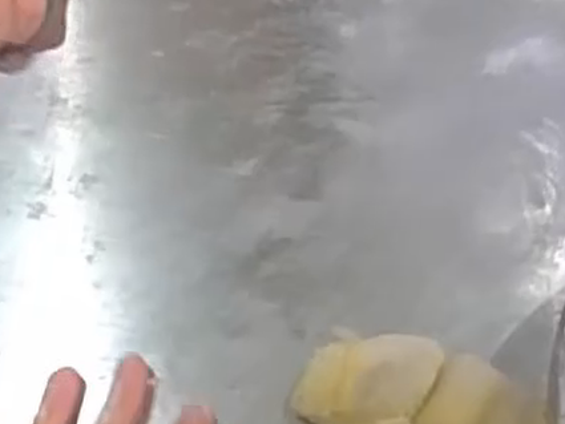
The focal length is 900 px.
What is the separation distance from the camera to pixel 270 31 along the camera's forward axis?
1.804 ft

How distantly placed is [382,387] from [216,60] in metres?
0.235

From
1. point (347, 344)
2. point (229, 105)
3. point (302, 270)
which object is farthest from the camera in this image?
point (229, 105)

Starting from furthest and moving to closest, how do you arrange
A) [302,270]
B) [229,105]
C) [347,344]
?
[229,105], [302,270], [347,344]

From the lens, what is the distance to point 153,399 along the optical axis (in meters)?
0.435

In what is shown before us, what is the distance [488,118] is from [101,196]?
22.1cm

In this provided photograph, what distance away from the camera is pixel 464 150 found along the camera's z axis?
0.506 m

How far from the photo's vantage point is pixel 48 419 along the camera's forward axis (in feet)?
1.381

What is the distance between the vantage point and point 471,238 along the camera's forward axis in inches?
18.89

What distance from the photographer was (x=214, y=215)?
19.54 inches

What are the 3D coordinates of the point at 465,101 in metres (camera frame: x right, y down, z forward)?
(0.108, -0.065, 0.521)

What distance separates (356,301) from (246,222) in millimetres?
77

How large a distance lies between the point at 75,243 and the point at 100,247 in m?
0.013

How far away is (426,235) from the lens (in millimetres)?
482

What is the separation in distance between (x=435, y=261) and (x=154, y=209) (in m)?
0.154

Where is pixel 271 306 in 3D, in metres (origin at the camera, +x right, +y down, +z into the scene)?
(-0.005, 0.048, 0.468)

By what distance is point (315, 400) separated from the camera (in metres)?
0.404

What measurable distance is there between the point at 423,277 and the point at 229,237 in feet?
0.348

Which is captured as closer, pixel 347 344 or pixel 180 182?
pixel 347 344

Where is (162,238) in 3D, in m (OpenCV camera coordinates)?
(-0.063, 0.014, 0.491)

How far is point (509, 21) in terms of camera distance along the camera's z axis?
1.787 feet

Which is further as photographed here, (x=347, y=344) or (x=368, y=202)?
(x=368, y=202)
